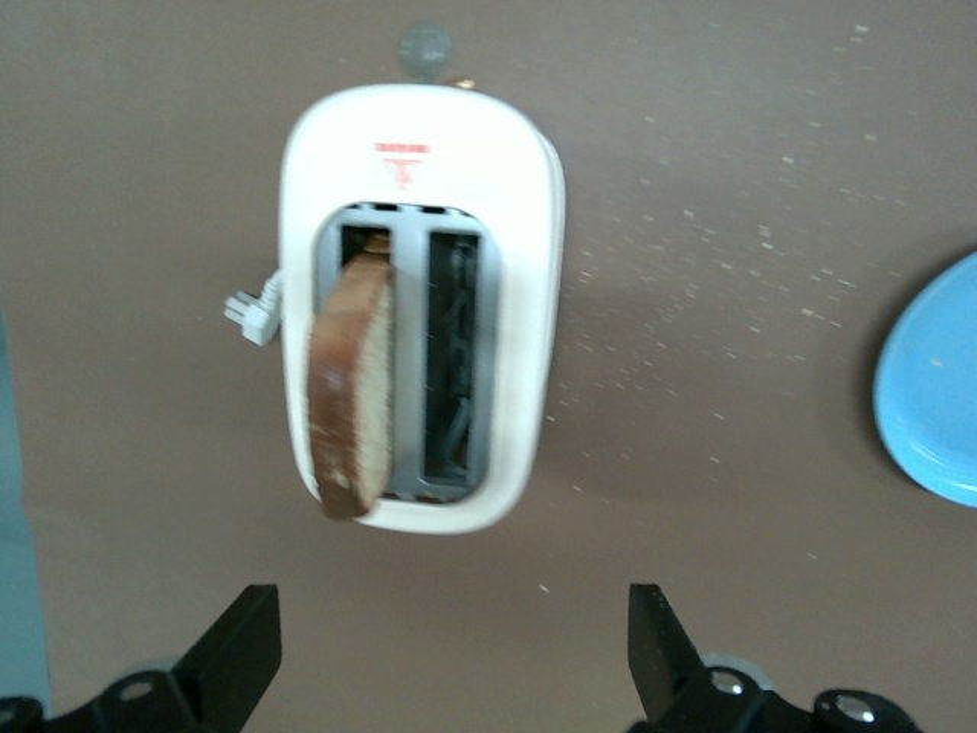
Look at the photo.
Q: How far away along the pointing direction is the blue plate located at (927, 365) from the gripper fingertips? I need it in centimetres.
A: 25.1 centimetres.
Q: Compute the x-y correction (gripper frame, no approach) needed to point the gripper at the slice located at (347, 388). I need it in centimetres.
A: Left: 4.4 centimetres, up: 5.2 centimetres.
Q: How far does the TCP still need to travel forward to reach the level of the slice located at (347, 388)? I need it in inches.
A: 2.3 inches.
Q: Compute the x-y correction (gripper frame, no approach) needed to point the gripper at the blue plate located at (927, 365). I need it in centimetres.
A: Right: 31.3 centimetres, up: 4.6 centimetres.
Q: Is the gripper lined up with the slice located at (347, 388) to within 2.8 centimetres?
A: Nope.
